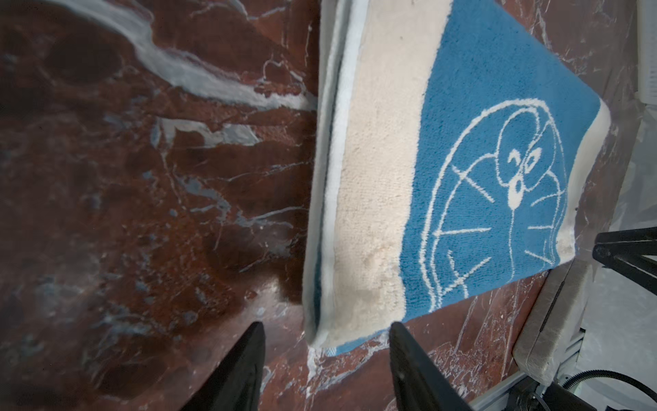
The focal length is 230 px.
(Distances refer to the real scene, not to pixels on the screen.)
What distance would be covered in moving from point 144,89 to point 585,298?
523mm

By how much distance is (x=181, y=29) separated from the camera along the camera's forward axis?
0.08 m

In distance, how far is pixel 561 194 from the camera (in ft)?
0.81

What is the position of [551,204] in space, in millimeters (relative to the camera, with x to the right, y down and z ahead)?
(228, 0, 234)

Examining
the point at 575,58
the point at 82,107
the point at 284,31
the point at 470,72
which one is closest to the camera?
the point at 82,107

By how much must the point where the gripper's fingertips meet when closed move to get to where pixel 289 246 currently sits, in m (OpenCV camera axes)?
(-0.018, -0.032, 0.020)

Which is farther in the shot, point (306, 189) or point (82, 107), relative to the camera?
point (306, 189)

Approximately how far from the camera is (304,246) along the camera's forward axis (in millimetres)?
118

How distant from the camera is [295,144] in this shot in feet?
0.35

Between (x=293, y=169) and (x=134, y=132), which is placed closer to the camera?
(x=134, y=132)

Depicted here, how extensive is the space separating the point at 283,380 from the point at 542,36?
32.1cm

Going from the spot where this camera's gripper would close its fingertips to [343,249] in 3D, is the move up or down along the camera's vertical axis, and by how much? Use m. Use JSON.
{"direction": "up", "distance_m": 0.030}

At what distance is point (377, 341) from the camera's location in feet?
0.53

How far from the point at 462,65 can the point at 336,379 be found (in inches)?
7.43

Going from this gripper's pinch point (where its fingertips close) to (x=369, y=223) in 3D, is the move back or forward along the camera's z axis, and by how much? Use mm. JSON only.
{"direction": "forward", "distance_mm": 26}

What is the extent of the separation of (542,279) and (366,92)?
39.0 cm

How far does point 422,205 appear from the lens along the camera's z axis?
5.20 inches

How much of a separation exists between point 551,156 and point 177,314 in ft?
0.98

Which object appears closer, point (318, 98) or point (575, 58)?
point (318, 98)

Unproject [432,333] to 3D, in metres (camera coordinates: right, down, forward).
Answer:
(0.089, 0.102, 0.195)

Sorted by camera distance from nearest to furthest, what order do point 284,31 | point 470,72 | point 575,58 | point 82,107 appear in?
1. point 82,107
2. point 284,31
3. point 470,72
4. point 575,58

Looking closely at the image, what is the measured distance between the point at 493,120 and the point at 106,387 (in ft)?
0.75

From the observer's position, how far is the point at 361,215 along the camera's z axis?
0.12 m

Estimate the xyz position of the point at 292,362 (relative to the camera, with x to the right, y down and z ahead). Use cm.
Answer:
(-1.9, 8.1, 12.7)

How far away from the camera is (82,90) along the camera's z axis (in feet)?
0.23

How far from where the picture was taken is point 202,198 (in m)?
0.09

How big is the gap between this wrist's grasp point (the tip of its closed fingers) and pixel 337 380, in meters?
0.08
